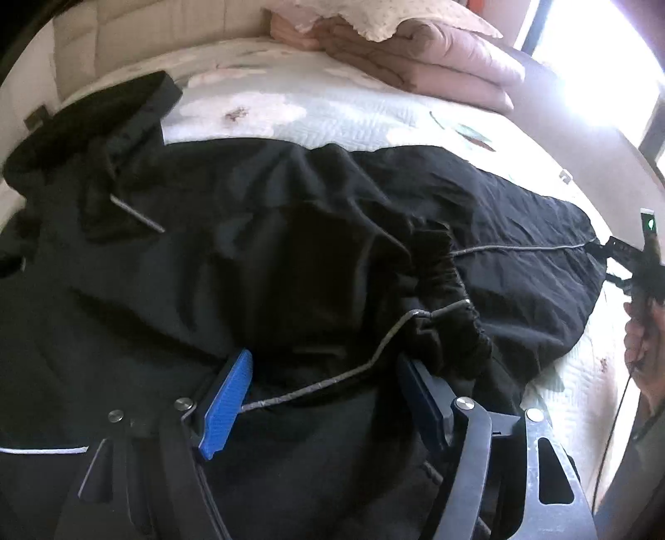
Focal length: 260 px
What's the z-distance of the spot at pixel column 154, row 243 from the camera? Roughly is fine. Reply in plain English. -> I'd say 128 mm.
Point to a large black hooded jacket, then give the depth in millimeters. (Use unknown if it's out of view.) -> column 258, row 258, 123 mm
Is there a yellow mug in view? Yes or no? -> No.
